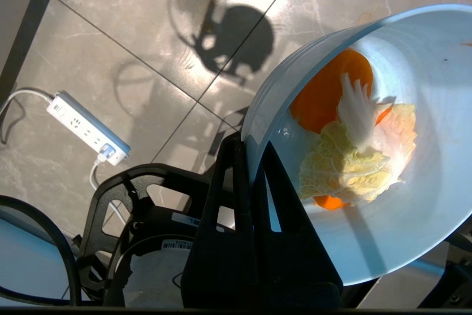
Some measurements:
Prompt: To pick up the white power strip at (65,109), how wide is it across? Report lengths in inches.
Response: 2.4

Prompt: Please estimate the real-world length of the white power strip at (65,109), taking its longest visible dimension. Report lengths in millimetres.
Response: 210

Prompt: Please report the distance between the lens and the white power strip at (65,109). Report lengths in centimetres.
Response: 67.7

